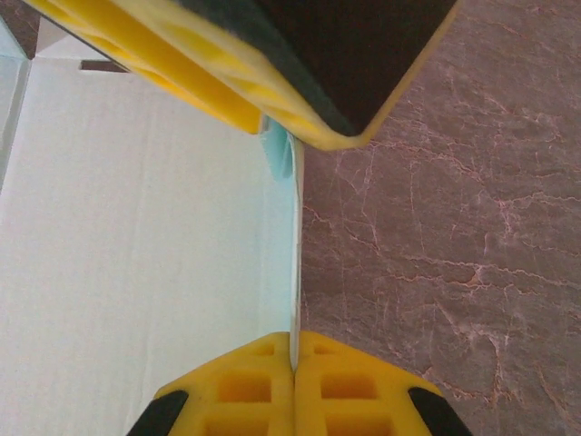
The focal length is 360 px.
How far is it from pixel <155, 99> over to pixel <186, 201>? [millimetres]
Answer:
47 mm.
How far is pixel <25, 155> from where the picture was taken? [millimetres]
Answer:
137 mm.
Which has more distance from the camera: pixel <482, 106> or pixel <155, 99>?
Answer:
Pixel <482, 106>.
